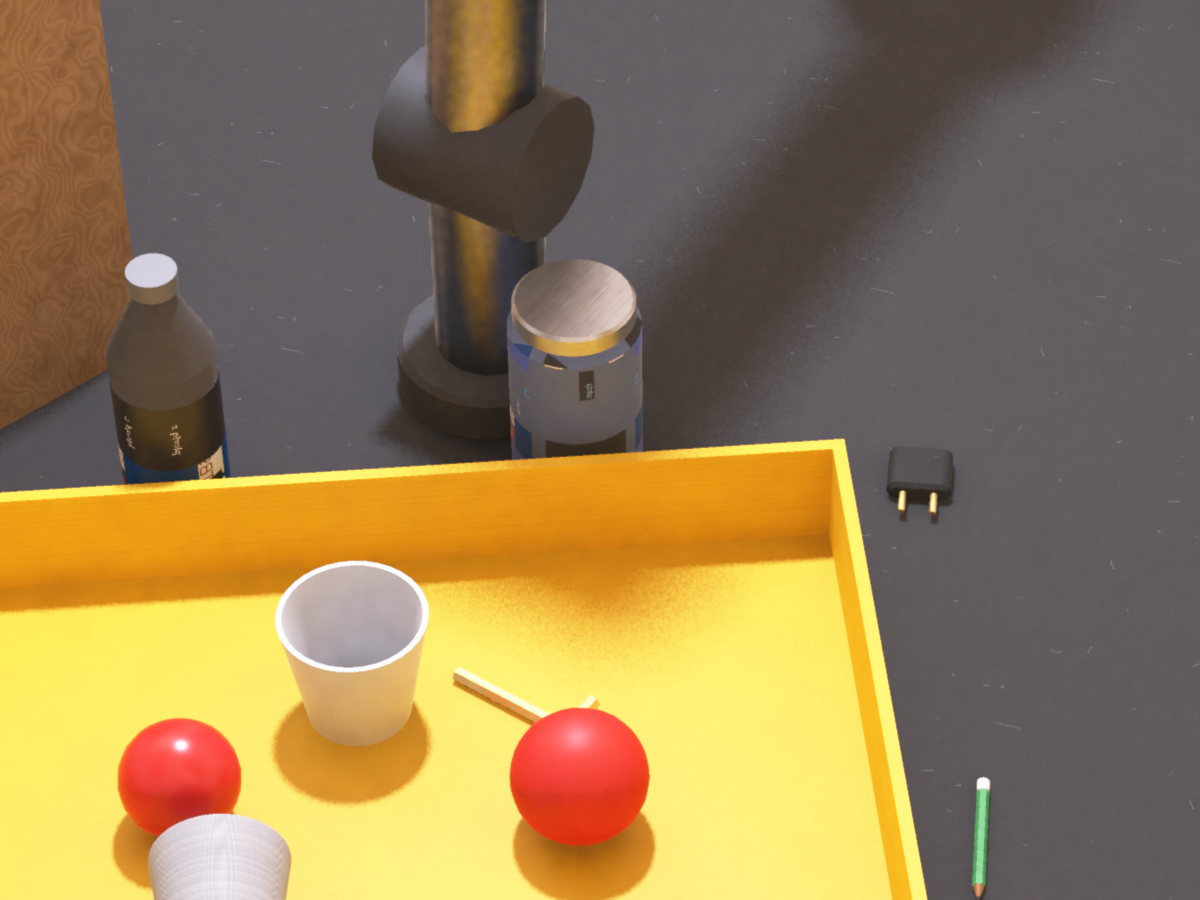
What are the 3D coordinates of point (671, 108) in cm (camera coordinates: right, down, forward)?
(4.9, -23.5, 262.1)

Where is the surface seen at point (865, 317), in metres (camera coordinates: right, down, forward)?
(0.172, -0.086, 2.464)

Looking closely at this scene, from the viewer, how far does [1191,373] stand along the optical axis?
2.421 metres

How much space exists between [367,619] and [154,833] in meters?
0.186

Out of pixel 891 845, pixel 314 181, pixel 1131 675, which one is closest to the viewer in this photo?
pixel 891 845

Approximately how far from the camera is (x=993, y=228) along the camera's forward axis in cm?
252.6

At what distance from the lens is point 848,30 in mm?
2682

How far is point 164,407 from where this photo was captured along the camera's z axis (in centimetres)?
223.2

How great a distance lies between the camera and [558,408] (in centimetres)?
226.9

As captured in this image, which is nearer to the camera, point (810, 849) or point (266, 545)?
point (810, 849)

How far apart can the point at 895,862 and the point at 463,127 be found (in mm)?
507

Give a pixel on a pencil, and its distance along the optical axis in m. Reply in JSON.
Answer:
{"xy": [980, 836], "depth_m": 2.138}

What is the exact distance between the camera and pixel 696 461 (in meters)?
2.266

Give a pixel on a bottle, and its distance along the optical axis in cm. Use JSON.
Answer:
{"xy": [165, 382], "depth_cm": 221.9}

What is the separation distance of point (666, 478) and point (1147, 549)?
297mm

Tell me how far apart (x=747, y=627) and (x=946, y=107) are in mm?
515

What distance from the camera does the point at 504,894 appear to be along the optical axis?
2117 mm

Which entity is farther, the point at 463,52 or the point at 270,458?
the point at 270,458

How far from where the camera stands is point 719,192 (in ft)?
8.386
